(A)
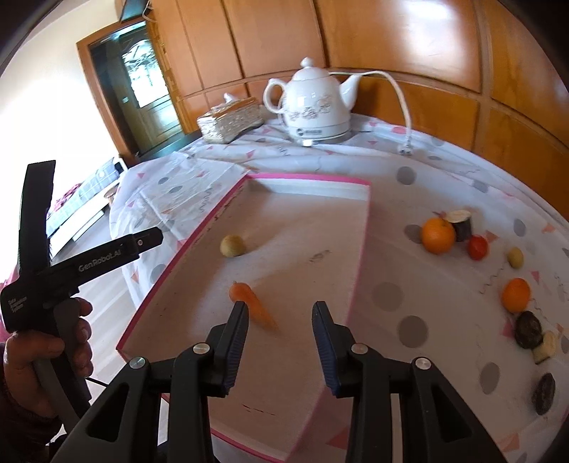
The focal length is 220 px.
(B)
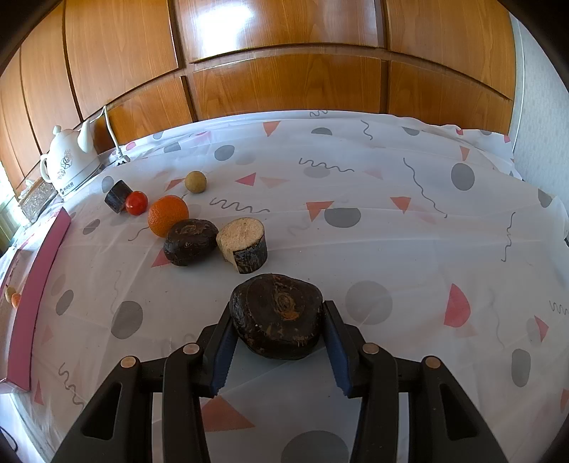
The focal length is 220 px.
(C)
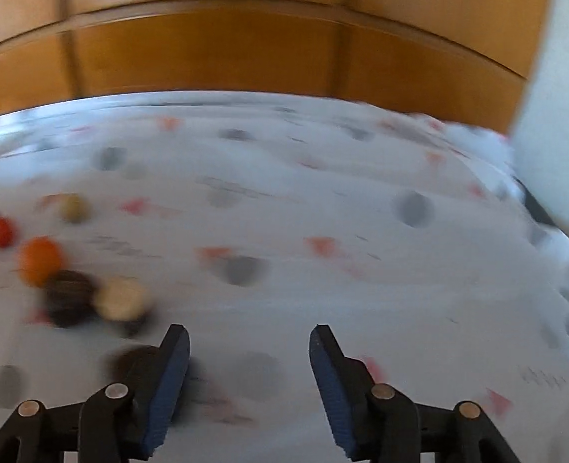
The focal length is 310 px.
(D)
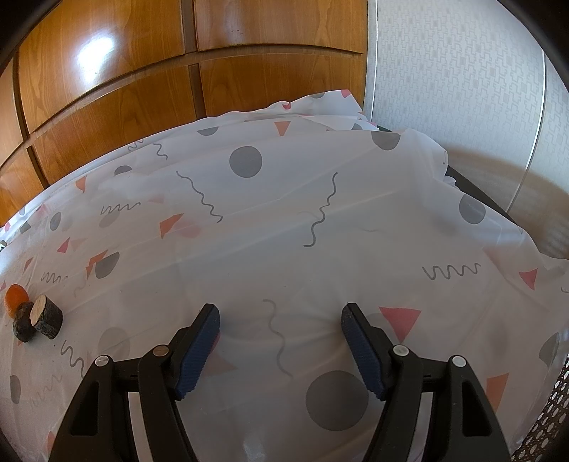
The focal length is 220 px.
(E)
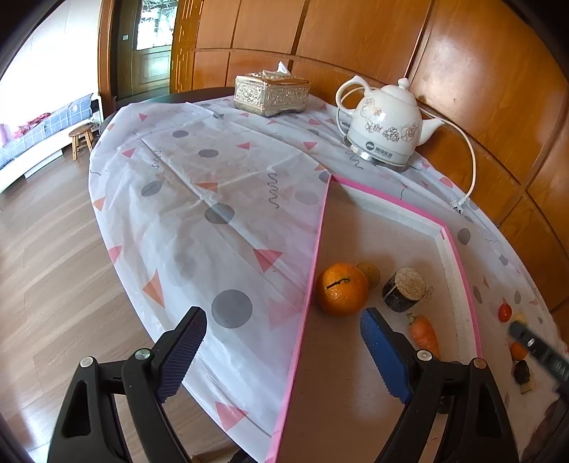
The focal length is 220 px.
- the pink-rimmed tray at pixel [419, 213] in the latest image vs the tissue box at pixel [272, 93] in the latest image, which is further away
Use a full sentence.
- From the camera's viewpoint, the farther of the pink-rimmed tray at pixel [419, 213] in the latest image and the tissue box at pixel [272, 93] in the latest image is the tissue box.
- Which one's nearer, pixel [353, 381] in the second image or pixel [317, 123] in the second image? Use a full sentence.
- Comparing pixel [353, 381] in the second image with pixel [317, 123] in the second image, the nearer to the camera is pixel [353, 381] in the second image.
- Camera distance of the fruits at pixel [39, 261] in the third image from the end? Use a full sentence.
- From where the picture was taken, the fruits at pixel [39, 261] in the third image from the end is about 6.5 inches away.
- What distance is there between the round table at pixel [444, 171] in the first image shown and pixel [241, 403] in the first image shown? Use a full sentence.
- The vector from the round table at pixel [444, 171] in the first image shown to pixel [241, 403] in the first image shown has a length of 15.5 inches.
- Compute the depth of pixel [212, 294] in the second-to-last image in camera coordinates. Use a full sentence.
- Pixel [212, 294] in the second-to-last image has a depth from the camera of 5.1 inches.
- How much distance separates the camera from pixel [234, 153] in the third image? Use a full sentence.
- The distance from the camera to pixel [234, 153] in the third image is 12.1 inches.
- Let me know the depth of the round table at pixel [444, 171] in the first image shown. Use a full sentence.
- Along the camera's viewing axis, the round table at pixel [444, 171] in the first image shown is 10.0 inches out.
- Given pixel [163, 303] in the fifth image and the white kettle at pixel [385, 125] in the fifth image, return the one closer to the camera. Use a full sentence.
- Between pixel [163, 303] in the fifth image and the white kettle at pixel [385, 125] in the fifth image, the one that comes first in depth is pixel [163, 303] in the fifth image.
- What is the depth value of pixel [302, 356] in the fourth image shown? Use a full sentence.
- From the lens, pixel [302, 356] in the fourth image shown is about 4.0 inches away.
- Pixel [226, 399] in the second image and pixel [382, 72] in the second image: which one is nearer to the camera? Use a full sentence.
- Between pixel [226, 399] in the second image and pixel [382, 72] in the second image, the one closer to the camera is pixel [226, 399] in the second image.
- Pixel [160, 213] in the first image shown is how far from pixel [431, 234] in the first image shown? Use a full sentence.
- The distance separating pixel [431, 234] in the first image shown and pixel [160, 213] in the first image shown is roughly 16.8 inches.
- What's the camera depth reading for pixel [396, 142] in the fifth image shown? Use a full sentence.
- Pixel [396, 142] in the fifth image shown has a depth from the camera of 13.4 inches.
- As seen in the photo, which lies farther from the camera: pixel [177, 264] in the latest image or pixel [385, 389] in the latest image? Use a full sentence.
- Of pixel [177, 264] in the latest image and pixel [385, 389] in the latest image, the camera is farther from pixel [177, 264] in the latest image.
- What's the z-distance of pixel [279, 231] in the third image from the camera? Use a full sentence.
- The range from the camera to pixel [279, 231] in the third image is 9.9 inches.
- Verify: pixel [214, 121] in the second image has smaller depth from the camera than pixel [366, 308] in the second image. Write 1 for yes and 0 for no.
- 0
